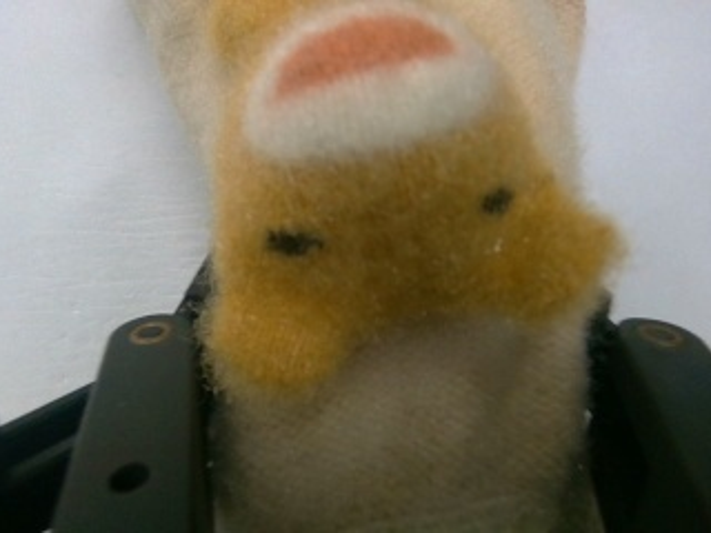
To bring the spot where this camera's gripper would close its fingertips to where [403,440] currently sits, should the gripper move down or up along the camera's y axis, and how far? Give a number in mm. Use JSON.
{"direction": "down", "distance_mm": 31}

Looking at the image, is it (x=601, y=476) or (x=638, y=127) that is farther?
(x=638, y=127)

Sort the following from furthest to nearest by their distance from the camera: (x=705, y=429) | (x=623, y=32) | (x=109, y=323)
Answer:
(x=623, y=32) → (x=109, y=323) → (x=705, y=429)

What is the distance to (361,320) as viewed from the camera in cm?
7.2

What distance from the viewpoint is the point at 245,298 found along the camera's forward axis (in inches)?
2.80

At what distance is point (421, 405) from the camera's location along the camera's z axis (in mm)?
74

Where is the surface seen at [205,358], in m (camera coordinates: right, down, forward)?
(-0.023, 0.014, 0.074)

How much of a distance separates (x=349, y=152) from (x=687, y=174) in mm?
102

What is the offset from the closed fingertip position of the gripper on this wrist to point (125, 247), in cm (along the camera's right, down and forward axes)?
(-5.7, 0.0, 0.4)

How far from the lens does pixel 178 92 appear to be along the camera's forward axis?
4.16 inches

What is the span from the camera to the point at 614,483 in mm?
73

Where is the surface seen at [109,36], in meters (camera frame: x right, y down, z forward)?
(-0.063, -0.059, 0.123)

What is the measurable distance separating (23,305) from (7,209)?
0.078ft

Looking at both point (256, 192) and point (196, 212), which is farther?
point (196, 212)

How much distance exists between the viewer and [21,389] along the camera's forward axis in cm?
10.4

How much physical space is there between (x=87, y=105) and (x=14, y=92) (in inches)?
0.74

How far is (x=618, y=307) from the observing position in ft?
0.375

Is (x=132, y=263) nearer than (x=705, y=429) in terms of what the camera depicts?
No

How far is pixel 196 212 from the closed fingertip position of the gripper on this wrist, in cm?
4.2

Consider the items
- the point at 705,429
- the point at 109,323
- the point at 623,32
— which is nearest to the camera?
the point at 705,429

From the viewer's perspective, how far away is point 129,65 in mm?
121

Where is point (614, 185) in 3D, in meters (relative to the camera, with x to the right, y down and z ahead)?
(0.064, -0.020, 0.121)

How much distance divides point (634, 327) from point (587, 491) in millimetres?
29

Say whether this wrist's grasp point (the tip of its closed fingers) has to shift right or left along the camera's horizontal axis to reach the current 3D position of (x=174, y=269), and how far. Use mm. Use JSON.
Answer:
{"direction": "left", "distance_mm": 45}

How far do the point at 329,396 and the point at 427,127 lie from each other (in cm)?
4.2

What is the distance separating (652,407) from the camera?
0.063m
